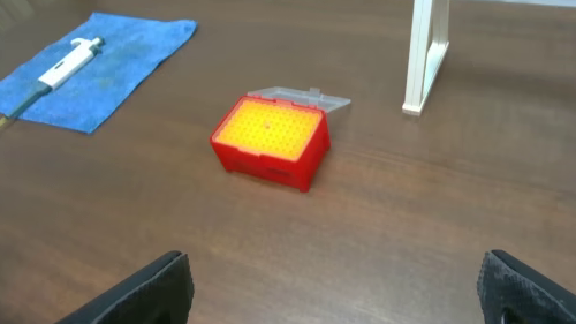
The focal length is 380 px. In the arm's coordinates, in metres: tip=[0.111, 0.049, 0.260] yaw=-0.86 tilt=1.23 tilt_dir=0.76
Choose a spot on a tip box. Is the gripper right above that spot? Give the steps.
Tip box: at (270, 142)
Spot straight below the gripper: below the picture
Gap right in the picture ~ -0.108 m
Gap up in the picture ~ 0.249 m
Picture right, in the arm's axes = (cos(yaw), sin(yaw)) = (cos(-0.86), sin(-0.86)) = (0.652, -0.758)
Picture up, in the arm's axes = (-sin(yaw), cos(yaw)) = (0.758, 0.652)
Move = gap right * picture right + gap up * picture up = -0.108 * (0.652, -0.758) + 0.249 * (0.758, 0.652) = (0.118, 0.244) m
Goal = tip + move = (0.111, 0.049) + (0.118, 0.244) = (0.229, 0.293) m
Distance to move = sqrt(0.118**2 + 0.244**2) = 0.271 m
Lined up (within 0.02 m)? 0.271 >= 0.02, so no
